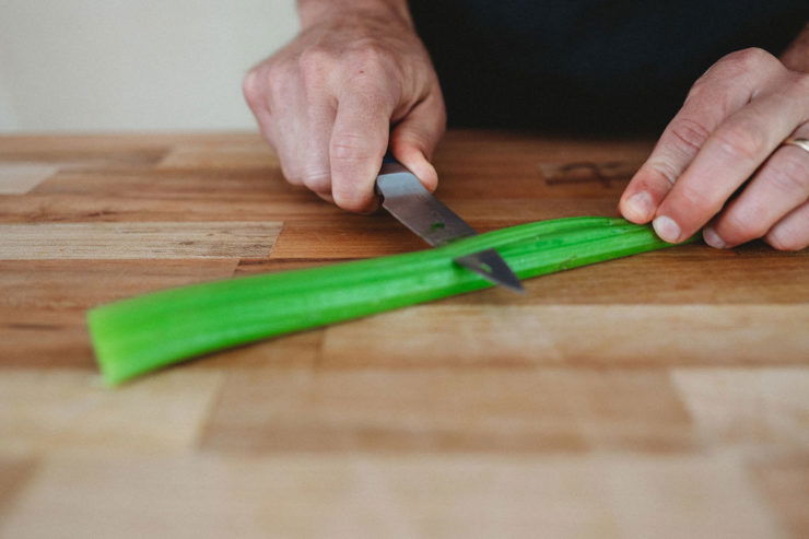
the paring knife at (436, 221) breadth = 2cm
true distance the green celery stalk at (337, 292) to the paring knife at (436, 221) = 7cm
